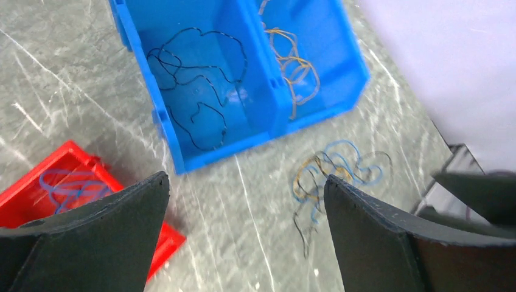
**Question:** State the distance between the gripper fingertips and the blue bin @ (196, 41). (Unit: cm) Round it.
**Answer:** 34 cm

